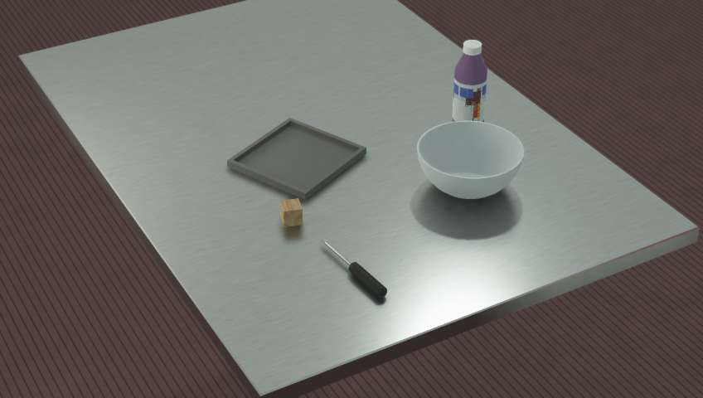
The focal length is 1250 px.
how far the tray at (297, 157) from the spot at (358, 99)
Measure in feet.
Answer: It comes to 0.7 ft.
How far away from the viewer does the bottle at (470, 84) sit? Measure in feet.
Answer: 6.7 ft or so.
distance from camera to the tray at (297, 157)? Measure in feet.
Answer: Around 6.7 ft.
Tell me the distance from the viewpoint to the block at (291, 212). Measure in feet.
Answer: It's roughly 6.1 ft from the lens.
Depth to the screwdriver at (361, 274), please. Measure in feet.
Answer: Roughly 5.8 ft.
